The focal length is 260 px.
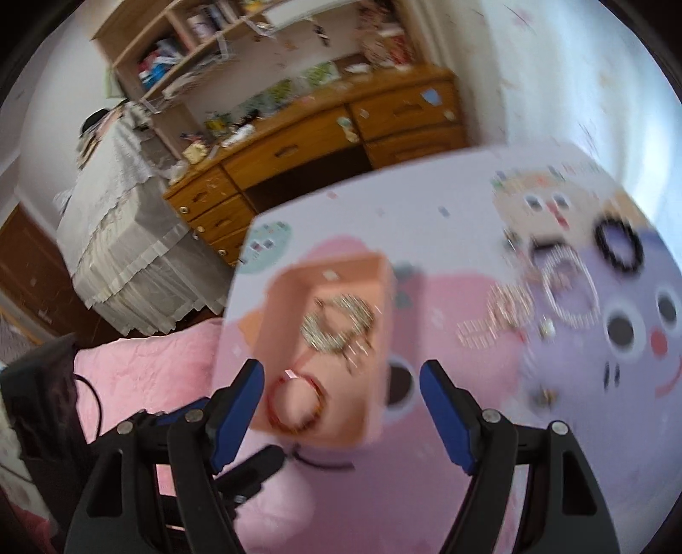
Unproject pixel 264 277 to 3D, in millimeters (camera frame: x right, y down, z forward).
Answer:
(-115, -24, 374)

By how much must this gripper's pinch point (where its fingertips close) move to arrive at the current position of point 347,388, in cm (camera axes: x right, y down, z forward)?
(0.4, 5.2, 10.5)

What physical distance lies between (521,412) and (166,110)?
1.518m

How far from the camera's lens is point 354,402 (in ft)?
0.737

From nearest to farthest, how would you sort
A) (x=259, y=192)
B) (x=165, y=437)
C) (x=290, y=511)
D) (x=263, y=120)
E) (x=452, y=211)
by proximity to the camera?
(x=165, y=437) → (x=290, y=511) → (x=452, y=211) → (x=263, y=120) → (x=259, y=192)

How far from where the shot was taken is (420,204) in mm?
332

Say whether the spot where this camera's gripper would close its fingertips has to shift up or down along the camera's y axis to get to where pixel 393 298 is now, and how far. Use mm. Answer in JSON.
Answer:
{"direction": "up", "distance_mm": 32}

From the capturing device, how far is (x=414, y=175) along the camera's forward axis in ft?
1.230

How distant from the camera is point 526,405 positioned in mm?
161

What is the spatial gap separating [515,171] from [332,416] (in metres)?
0.411

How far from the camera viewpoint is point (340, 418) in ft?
0.722

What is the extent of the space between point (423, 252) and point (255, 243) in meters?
0.292

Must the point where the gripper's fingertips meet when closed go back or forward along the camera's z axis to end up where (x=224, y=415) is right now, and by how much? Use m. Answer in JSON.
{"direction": "back", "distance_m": 0.054}

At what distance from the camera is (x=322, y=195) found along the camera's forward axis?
1.436ft

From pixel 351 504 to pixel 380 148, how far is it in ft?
2.925

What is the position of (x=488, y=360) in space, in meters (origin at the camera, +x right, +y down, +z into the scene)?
(0.127, 0.058, 0.197)

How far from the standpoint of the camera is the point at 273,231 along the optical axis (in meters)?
0.434

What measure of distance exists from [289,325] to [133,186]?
1.169 metres

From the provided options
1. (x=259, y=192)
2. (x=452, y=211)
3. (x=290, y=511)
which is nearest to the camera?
(x=290, y=511)

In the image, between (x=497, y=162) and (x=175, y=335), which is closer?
(x=497, y=162)

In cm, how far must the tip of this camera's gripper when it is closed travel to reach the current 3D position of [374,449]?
12.0

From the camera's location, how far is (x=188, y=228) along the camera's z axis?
1.097m

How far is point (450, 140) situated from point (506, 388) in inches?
32.38

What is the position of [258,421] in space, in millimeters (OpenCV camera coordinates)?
(-81, 124, 222)

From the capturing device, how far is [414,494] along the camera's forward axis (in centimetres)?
15.9

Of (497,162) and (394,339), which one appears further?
(497,162)

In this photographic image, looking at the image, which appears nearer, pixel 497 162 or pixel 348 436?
pixel 348 436
